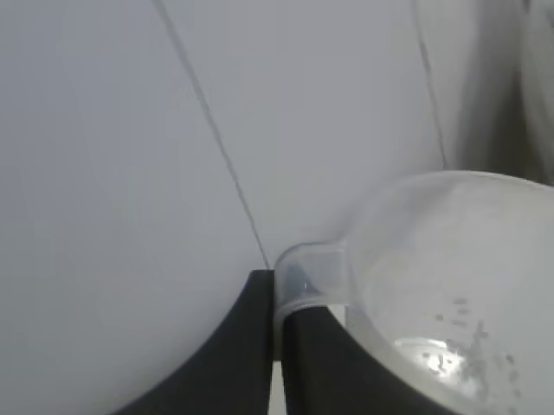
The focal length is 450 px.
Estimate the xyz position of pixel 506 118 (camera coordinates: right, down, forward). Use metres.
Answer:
(0.415, -0.143, 0.834)

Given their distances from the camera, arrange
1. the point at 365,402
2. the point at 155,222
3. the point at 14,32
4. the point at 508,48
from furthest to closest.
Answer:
the point at 508,48
the point at 155,222
the point at 14,32
the point at 365,402

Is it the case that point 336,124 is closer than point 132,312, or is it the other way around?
point 132,312

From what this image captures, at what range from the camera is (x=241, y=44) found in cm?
46.8

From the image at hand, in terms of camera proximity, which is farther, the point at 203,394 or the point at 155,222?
the point at 155,222

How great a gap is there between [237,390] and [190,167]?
0.404m

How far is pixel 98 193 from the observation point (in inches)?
15.84

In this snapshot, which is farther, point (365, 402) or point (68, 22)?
point (68, 22)

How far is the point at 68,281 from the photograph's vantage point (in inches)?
15.73

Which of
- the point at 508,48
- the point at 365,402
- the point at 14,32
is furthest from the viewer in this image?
the point at 508,48

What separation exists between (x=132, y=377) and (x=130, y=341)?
0.040 meters

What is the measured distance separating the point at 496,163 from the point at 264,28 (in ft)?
1.845

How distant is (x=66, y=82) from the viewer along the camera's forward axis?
1.212ft

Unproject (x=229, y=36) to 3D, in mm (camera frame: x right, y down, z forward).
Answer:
(-54, -163, 459)

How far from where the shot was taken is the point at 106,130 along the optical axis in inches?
15.60

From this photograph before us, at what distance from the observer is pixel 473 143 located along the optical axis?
2.558ft

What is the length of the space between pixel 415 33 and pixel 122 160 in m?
0.451

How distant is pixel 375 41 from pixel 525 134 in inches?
15.57

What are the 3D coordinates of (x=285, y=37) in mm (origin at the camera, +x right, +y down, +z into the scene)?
(3, -177, 502)

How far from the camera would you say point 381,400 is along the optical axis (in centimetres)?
6.3

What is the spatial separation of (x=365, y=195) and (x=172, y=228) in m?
0.293

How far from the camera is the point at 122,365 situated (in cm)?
44.7

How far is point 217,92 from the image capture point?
0.462m
